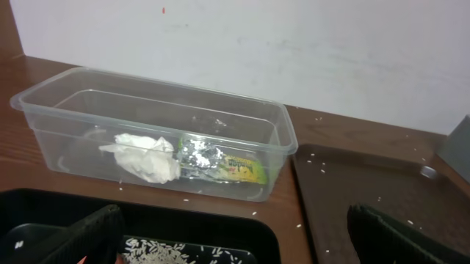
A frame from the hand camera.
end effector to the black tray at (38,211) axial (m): 0.105
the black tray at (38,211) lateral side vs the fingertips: left
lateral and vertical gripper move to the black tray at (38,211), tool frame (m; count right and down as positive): (-0.196, 0.102)
